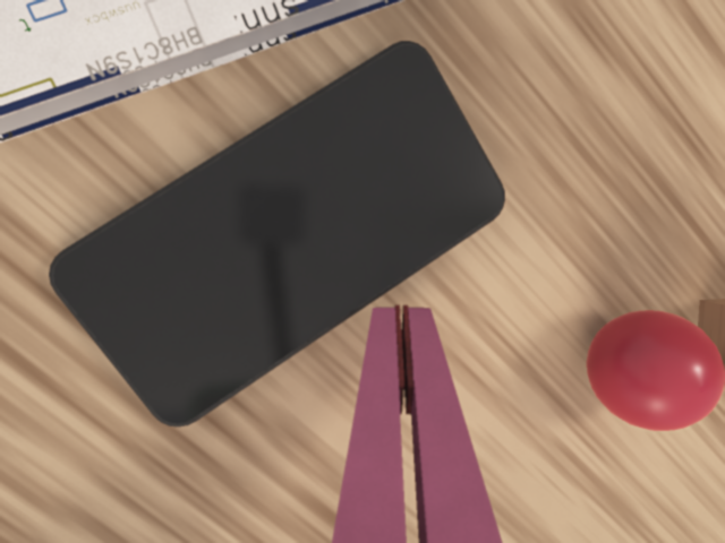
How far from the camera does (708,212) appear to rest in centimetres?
19.9

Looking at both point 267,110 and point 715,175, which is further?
point 715,175

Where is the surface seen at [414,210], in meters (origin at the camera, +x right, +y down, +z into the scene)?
(0.018, -0.021, 0.169)

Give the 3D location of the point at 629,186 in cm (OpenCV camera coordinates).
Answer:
(10.4, -3.3, 19.2)

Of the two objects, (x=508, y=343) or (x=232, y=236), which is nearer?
(x=232, y=236)

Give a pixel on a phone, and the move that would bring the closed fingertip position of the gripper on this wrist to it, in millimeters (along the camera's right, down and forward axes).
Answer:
(281, 235), offset (-40, -28, -7)

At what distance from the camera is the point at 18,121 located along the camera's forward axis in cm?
14.7

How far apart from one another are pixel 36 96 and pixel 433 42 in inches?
4.91

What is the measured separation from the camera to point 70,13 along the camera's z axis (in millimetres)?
133

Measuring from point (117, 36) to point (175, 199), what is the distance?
47 millimetres

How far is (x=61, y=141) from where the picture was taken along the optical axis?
0.155 metres

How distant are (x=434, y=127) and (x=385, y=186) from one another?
26mm

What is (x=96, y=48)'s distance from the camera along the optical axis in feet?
0.443

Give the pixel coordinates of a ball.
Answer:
[655,370]

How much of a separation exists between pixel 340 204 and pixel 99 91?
3.17 inches

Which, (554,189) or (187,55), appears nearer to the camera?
(187,55)

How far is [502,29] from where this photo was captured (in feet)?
0.577

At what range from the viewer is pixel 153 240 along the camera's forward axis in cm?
15.5

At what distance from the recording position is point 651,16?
185 millimetres
